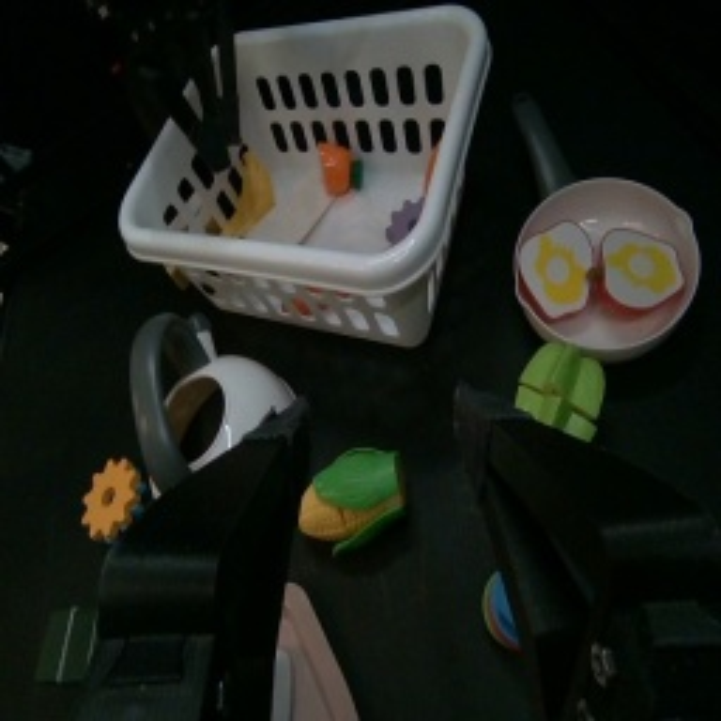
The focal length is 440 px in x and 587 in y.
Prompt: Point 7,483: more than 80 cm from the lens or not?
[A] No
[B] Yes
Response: A

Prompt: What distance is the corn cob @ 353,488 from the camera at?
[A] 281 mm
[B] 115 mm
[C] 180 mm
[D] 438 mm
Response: A

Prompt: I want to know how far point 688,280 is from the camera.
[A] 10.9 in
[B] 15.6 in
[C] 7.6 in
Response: A

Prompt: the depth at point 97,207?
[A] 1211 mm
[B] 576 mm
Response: B

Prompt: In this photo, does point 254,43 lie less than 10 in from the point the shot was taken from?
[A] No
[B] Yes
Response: A

